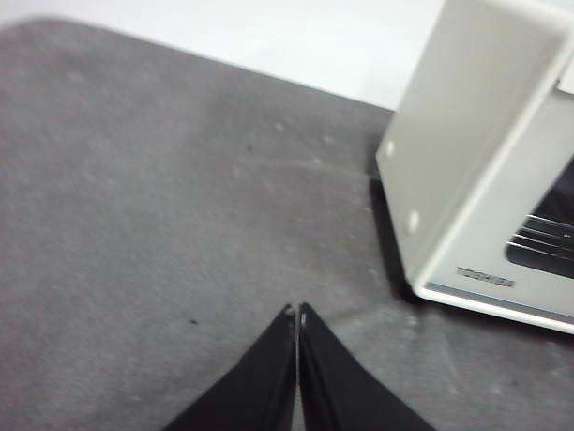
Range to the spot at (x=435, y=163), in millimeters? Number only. 295
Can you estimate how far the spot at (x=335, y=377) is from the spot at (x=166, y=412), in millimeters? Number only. 158
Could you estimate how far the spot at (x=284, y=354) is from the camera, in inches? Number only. 3.6
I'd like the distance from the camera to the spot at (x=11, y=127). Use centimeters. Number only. 36.6
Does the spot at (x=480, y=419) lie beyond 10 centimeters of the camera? yes
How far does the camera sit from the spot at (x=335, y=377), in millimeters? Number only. 80
